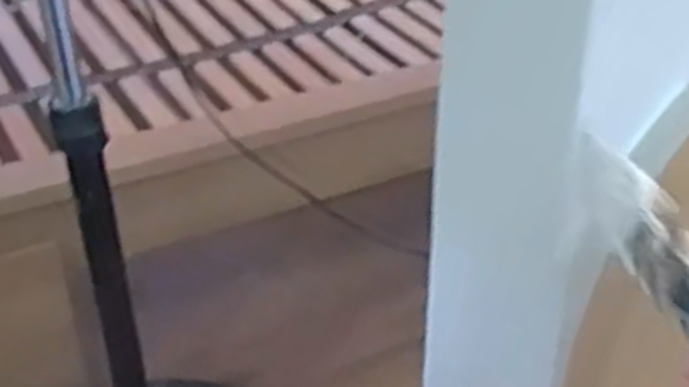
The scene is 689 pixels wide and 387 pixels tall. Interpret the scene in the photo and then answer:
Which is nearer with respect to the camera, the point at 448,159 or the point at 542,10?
the point at 542,10

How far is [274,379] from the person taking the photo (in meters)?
1.45

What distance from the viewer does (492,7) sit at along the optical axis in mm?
452

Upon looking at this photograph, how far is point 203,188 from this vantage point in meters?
1.27

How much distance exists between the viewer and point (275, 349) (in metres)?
1.44

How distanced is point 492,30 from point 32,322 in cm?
93.6

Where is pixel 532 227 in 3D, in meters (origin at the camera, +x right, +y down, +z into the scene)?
(0.091, 0.017, 0.465)

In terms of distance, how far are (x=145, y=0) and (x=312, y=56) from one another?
0.36 meters

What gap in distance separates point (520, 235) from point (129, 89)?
1.13 meters

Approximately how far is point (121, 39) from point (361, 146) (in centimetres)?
65.3

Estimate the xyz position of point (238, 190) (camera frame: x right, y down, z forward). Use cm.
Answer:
(-13.8, -0.3, 129.2)

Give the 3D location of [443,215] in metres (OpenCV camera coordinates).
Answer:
(0.055, 0.012, 0.536)

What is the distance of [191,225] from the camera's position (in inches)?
51.43

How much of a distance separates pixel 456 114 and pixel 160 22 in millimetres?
1360

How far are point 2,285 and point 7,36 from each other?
24.47 inches

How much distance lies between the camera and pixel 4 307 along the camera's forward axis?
121.1 cm

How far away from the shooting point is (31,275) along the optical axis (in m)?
1.21

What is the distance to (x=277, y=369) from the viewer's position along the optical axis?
1.44 metres

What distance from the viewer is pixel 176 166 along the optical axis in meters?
1.23
